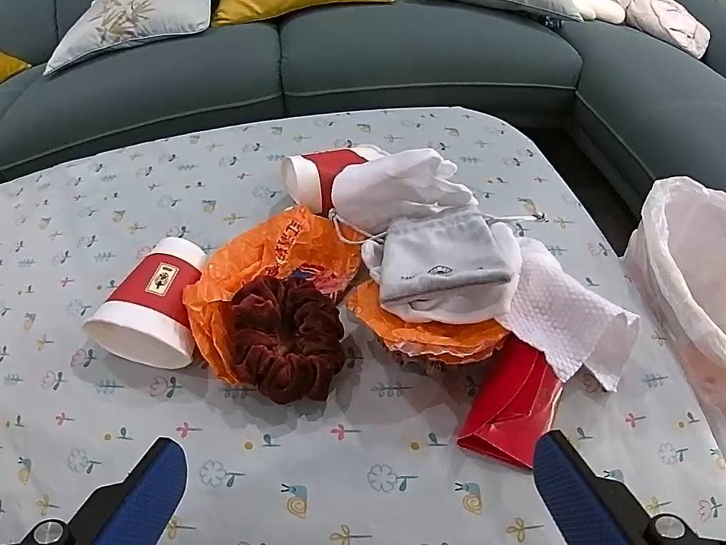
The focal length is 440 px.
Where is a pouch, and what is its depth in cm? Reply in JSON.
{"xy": [441, 263], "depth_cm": 27.0}
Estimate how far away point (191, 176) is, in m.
0.415
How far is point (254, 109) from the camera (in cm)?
81.0
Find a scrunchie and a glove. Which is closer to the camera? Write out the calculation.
Scrunchie: at (287, 338), depth ≈ 26.9 cm
Glove: at (398, 188), depth ≈ 30.8 cm
Comparison: 26.9 < 30.8
Answer: scrunchie
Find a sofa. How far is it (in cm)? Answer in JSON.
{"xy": [427, 51], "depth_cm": 79.5}
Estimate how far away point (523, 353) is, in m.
0.239
